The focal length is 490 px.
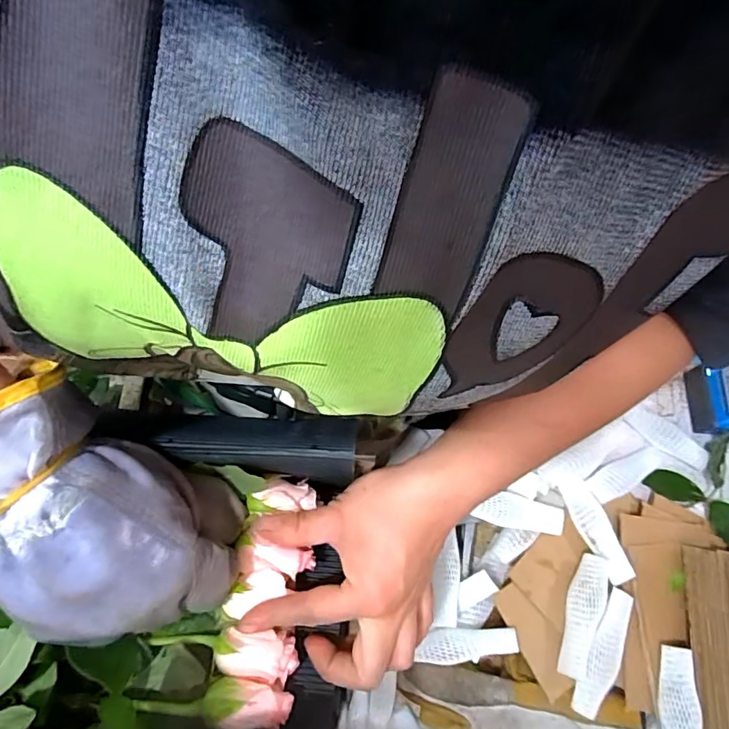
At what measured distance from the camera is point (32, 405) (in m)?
0.201

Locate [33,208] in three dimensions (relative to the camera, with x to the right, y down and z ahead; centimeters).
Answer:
(-9.4, -4.4, 13.9)

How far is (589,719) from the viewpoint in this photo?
0.352 metres

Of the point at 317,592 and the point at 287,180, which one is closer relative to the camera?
the point at 287,180

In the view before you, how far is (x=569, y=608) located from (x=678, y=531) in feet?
0.403

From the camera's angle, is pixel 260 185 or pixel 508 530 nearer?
pixel 260 185

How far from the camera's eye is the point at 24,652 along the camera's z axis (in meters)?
0.253

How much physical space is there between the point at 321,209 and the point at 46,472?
0.182 m

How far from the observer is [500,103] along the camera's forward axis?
11.9 cm

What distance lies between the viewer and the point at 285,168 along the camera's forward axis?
5.27 inches

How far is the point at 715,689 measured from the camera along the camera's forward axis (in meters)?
0.356

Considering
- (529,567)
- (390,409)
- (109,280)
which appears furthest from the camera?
(529,567)

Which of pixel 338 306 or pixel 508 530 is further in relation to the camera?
pixel 508 530

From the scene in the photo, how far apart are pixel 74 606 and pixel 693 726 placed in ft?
1.340

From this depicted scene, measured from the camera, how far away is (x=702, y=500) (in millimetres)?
424

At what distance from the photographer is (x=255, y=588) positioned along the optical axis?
0.280 m

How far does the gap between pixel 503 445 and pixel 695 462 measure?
28.5 cm

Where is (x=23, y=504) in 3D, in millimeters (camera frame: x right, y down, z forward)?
(-151, 62, 217)

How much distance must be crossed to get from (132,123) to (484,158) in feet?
0.299

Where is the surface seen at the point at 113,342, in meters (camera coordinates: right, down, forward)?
(-0.098, -0.009, 0.192)

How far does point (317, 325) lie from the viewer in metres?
0.154

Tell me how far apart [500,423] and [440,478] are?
4.5 centimetres

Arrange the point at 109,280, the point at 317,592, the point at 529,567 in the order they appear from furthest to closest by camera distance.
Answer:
the point at 529,567, the point at 317,592, the point at 109,280
